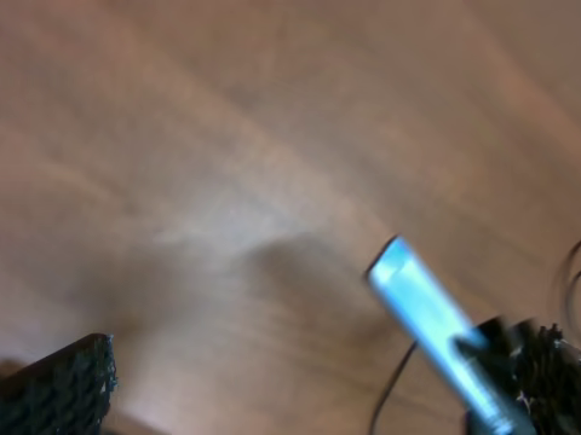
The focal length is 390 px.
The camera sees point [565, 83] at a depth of 63.0 cm.
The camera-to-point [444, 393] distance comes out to 55.3 cm.
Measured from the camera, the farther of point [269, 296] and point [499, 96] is point [499, 96].
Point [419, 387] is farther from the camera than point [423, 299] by 22.8 cm.
